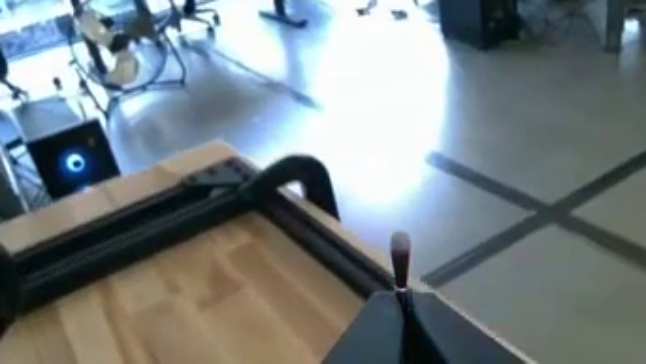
Measure the surface at 507,206 to the surface at 330,163, straight line. I need it in meters. Number only.
0.78

Determine whether the surface at 341,353 is positioned farther from the camera than the surface at 597,274. (Y/N)
N

Range to the surface at 469,95? I need it in meters. Number only.
2.81

From the camera, how far is the surface at 494,131? I need it in meters. Number only.
2.45

For this image, determine the depth of the surface at 375,85. I need it in meters. Number only.
3.12

What is the true 3D distance from the surface at 494,131 to the surface at 341,353? I need it in meters. Number only.
2.48

Estimate depth: the surface at 330,163. I need it in meters. Number only.
2.49

